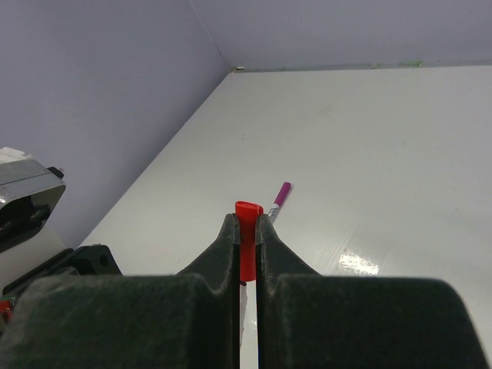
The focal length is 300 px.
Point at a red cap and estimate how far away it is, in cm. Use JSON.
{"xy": [248, 211], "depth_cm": 13.8}
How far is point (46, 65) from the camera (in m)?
0.577
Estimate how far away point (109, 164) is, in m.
0.707
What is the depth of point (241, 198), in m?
0.519
